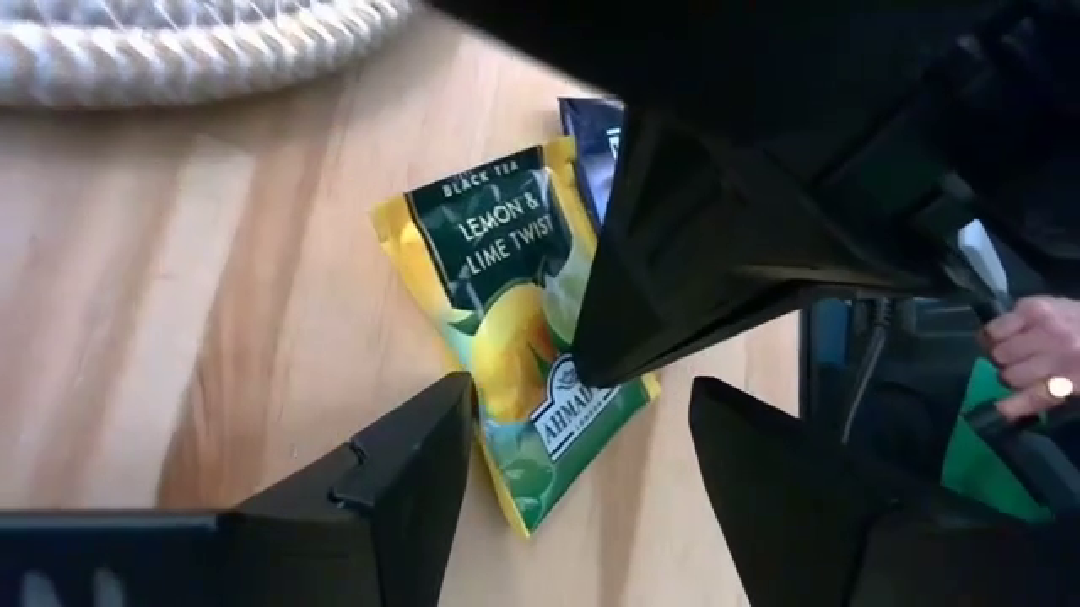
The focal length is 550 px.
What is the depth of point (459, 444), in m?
0.09
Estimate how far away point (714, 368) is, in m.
0.17
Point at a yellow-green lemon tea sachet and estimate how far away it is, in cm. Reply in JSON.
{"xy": [490, 321], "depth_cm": 10.7}
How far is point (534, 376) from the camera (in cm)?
11.5
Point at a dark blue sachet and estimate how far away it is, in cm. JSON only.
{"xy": [588, 130], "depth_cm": 13.1}
